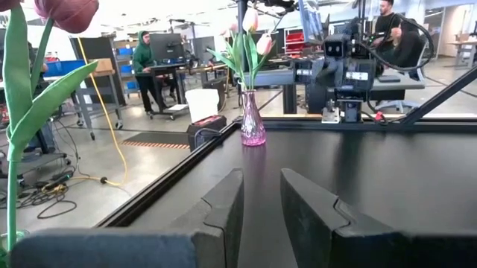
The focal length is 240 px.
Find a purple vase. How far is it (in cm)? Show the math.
Position in the image: (252, 127)
Endpoints: (253, 91), (253, 146)
Apparent size = 146 − 91 = 55 px
Real size ≈ 14.1 cm
Distance = focal length × real size / apparent size = 240 × 14.1 / 55 = 61.5 cm
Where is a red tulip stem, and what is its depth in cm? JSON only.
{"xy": [13, 118], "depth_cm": 16.9}
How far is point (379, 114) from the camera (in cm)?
68.1
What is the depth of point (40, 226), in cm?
174.2
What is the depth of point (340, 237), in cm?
5.5
